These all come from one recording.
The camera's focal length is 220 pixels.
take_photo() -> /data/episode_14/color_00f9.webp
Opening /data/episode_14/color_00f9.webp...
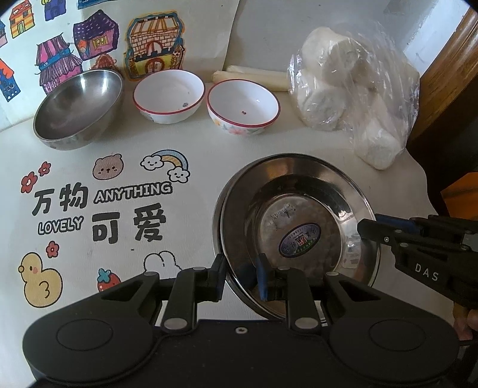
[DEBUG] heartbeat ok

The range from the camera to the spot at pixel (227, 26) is 224 mm.
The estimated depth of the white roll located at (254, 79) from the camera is 293 mm.
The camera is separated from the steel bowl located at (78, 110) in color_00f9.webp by 213 mm.
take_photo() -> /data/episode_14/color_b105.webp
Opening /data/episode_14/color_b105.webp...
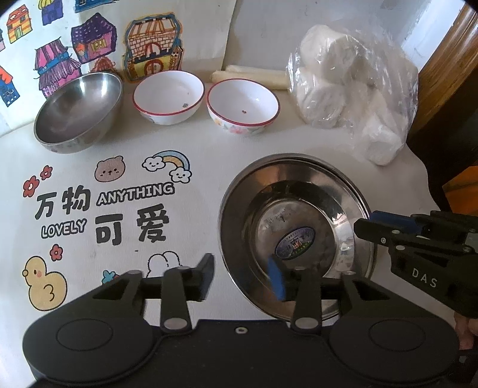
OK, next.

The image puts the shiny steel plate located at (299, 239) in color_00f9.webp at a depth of 195 mm.
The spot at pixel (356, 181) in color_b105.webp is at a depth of 274 mm.
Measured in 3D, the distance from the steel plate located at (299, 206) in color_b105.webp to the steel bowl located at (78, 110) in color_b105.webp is 302 mm.
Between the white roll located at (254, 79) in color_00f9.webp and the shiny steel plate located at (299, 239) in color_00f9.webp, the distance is 240 mm.
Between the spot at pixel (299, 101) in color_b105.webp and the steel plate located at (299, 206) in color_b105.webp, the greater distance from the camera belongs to the spot at pixel (299, 101) in color_b105.webp.
